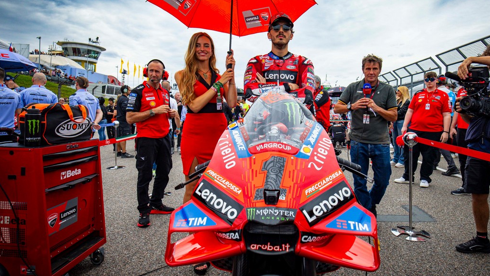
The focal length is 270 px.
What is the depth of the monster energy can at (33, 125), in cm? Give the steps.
Opposite edges: (32, 108), (32, 146)
Physical size ≈ 30.2 cm
Apparent size = 146 - 108 = 38 px
Depth = focal length * physical size / apparent size = 270 * 30.2 / 38 = 214.6 cm
